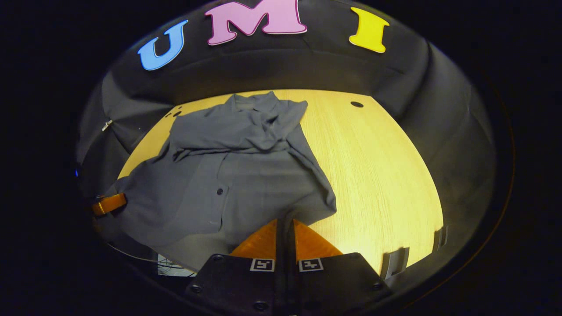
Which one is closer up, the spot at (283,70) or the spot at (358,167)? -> the spot at (358,167)
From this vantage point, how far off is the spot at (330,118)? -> 41.7 cm
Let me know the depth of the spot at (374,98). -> 55.7 cm
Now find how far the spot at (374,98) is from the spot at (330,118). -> 42.4 cm
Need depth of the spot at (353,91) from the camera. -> 54.9 cm
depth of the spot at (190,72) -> 40.3 cm
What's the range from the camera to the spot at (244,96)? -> 57.1 cm
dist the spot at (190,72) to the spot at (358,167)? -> 75.7 cm
